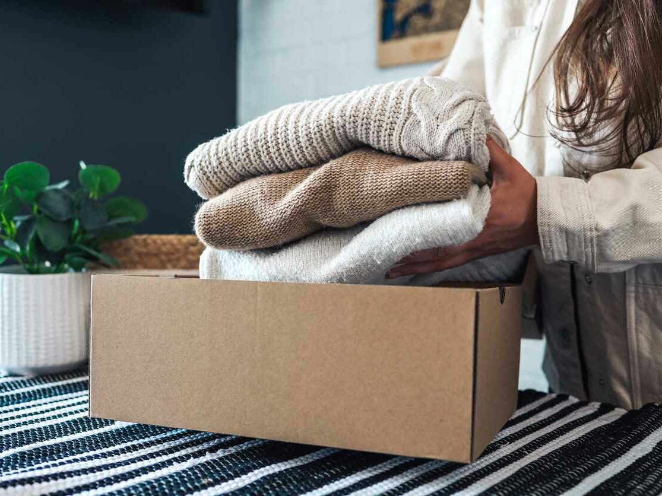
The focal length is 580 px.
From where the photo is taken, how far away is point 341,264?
48 cm

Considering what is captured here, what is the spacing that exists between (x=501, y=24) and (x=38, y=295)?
0.70m

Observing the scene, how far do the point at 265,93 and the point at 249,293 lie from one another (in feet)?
6.07

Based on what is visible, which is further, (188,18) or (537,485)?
(188,18)

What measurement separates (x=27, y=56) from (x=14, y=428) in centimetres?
146

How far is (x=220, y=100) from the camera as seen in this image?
222 cm

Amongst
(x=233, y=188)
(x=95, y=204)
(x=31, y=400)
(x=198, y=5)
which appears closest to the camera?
(x=233, y=188)

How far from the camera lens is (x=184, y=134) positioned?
6.91 feet

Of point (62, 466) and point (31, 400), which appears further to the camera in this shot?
point (31, 400)

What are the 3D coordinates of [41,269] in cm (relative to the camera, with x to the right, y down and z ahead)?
(-39, 3, 79)

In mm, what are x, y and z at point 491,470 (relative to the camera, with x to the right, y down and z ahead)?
(119, 164, 427)

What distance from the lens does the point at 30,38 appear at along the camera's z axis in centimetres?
166

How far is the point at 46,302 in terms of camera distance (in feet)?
2.41

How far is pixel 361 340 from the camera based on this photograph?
1.33 feet

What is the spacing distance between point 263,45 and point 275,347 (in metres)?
1.94

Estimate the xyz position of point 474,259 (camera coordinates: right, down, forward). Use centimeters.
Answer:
(14, 1, 55)

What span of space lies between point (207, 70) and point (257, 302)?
1.93m

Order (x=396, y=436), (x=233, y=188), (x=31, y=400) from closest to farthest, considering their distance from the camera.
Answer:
1. (x=396, y=436)
2. (x=233, y=188)
3. (x=31, y=400)

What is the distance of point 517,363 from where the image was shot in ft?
1.79

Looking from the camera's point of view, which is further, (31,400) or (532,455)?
(31,400)

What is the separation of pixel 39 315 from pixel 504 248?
56 centimetres

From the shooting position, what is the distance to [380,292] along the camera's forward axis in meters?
0.40

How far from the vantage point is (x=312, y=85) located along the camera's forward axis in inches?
79.2
